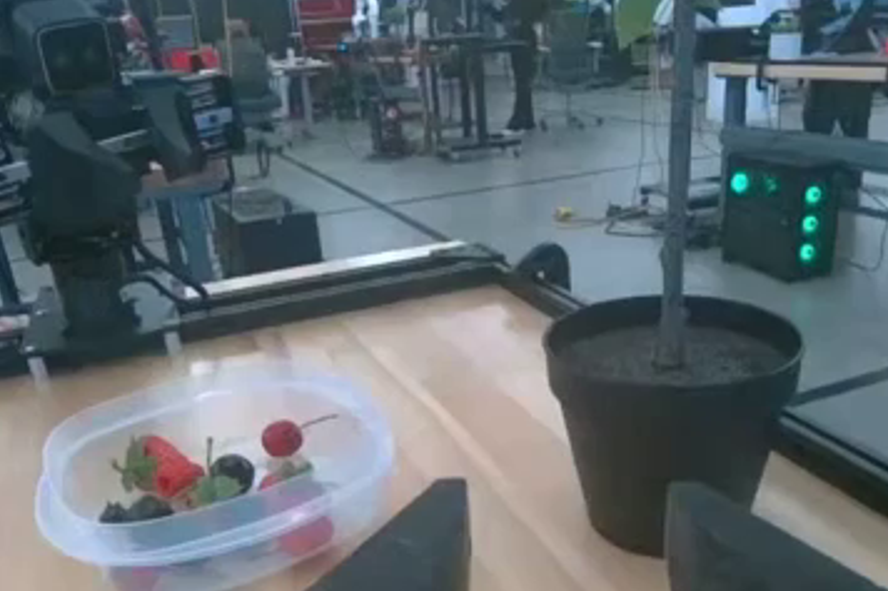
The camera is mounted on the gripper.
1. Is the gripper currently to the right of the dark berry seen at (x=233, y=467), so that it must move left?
Yes
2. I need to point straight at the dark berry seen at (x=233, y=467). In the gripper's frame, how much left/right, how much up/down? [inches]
Move the gripper 6.0 inches left and 5.0 inches down.
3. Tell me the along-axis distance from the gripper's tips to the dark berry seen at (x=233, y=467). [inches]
Around 11.9 inches forward.
